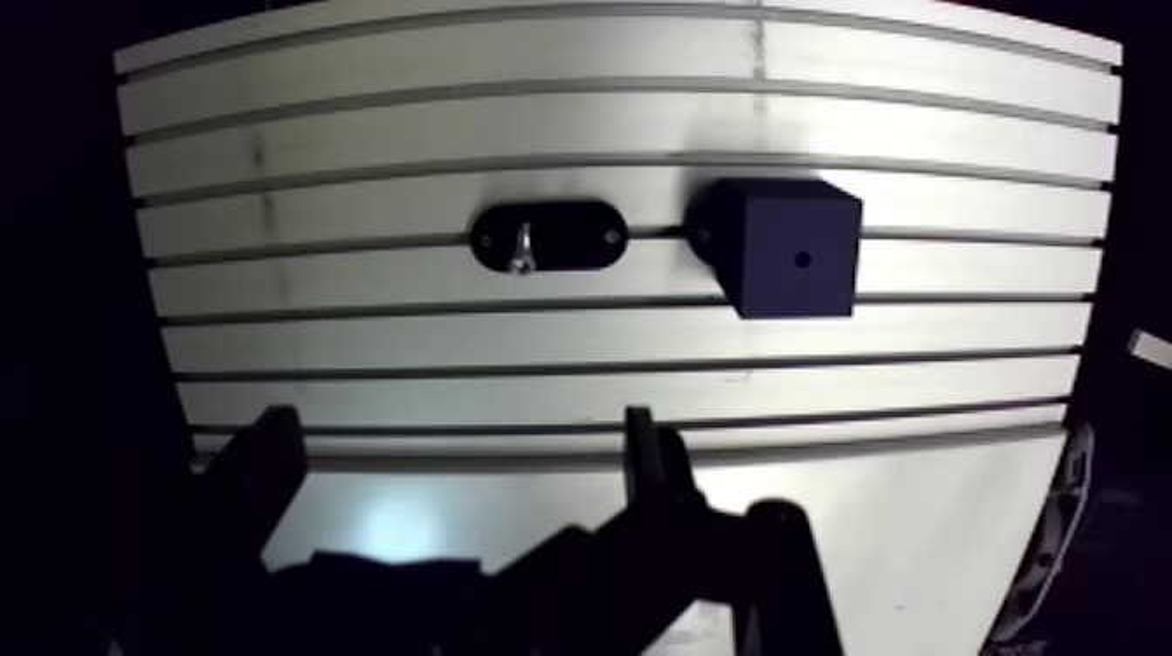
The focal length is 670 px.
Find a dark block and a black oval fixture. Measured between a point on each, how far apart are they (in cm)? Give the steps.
Dark block: at (775, 229), depth: about 37.3 cm
Black oval fixture: at (551, 236), depth: about 43.1 cm
Gap across the image: about 13.1 cm
Depth gap = 43.1 - 37.3 = 5.8 cm
Total distance = sqrt(gap across the image^2 + depth gap^2) = sqrt(13.1^2 + 5.8^2) = 14.3 cm
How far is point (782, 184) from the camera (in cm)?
41.2
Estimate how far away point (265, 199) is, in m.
0.434
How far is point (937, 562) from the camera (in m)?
0.554
